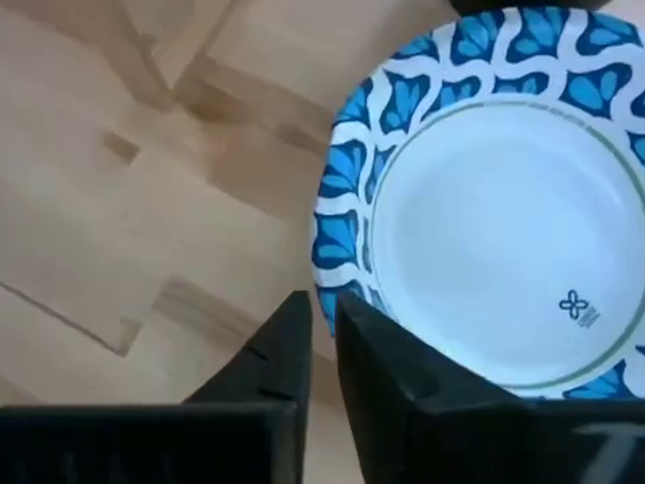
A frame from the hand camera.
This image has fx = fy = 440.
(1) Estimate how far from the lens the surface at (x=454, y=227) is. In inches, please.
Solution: 7.6 in
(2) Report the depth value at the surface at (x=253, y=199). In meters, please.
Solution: 0.207 m
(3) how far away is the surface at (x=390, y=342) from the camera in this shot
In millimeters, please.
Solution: 79 mm
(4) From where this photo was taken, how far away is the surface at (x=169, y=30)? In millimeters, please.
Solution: 218 mm
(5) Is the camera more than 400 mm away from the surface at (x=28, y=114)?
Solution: no
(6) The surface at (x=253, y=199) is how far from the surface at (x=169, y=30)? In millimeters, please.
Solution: 100 mm
